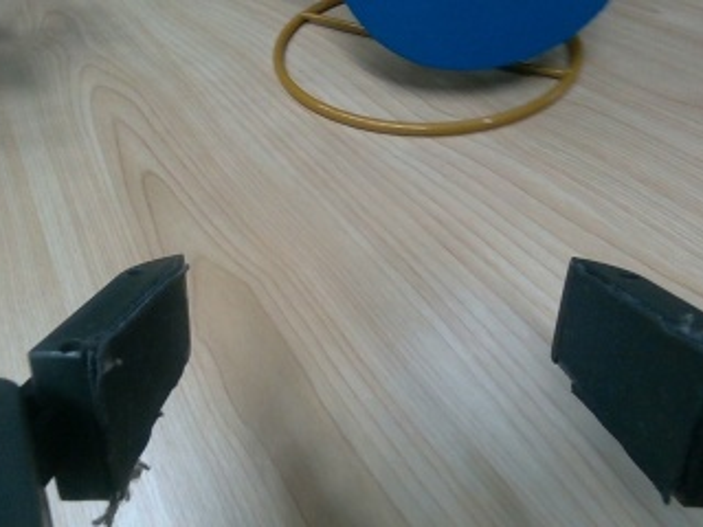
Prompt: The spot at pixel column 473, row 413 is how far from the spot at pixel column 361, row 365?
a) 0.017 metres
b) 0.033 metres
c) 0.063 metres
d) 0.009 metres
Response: b

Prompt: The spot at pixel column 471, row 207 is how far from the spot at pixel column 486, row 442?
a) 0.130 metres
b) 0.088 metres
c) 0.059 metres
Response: b

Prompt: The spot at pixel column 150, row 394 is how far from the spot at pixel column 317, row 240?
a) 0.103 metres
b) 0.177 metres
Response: a

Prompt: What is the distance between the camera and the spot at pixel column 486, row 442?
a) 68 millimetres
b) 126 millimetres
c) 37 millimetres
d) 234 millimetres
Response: b

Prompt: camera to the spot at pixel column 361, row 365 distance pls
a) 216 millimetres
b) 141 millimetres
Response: b

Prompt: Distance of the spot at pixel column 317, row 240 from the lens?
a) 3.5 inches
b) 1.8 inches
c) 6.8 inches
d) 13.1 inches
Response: c

